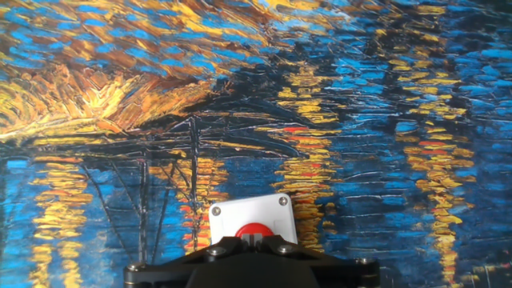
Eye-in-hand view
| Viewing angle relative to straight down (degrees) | 8° |
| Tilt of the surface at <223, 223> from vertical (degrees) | 85° |
